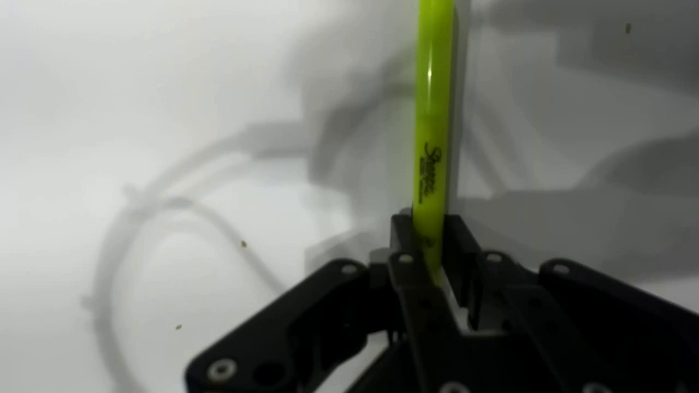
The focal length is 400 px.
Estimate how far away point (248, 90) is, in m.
0.159
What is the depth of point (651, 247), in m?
0.174
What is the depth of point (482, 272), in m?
0.121
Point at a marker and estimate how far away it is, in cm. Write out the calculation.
Location: (434, 109)
Edges: (414, 137), (448, 138)
Size in the image = √((448 - 414)² + (138 - 137)²) = 34 px
Actual size ≈ 1.3 cm
Depth = focal length × actual size / size in the image = 400 × 1.3 / 34 = 15.3 cm
